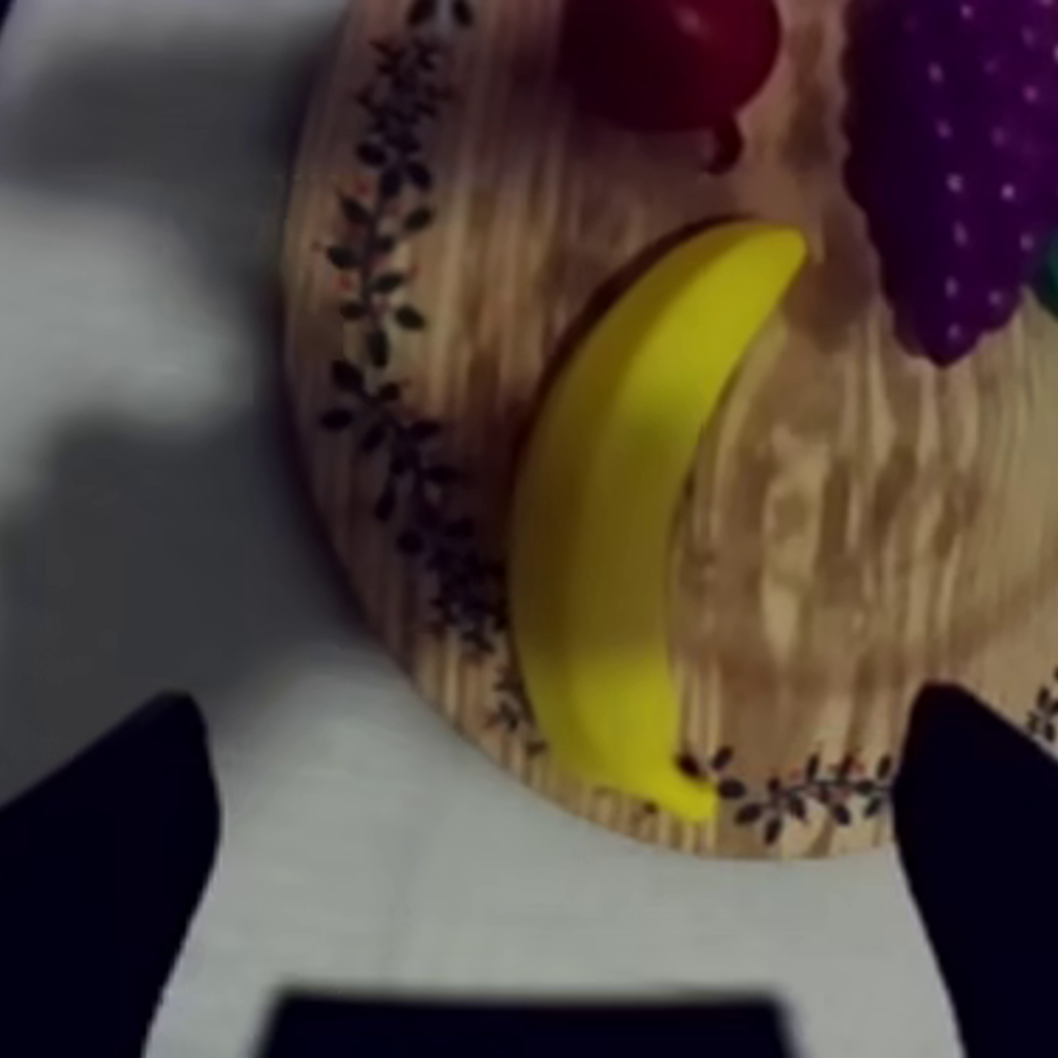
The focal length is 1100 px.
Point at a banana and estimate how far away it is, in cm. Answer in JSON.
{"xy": [631, 398], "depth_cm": 22.9}
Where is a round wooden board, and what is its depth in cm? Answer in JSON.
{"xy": [946, 519], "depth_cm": 30.1}
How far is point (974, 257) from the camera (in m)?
0.255
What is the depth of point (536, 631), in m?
0.236
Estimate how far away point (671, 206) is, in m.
0.261
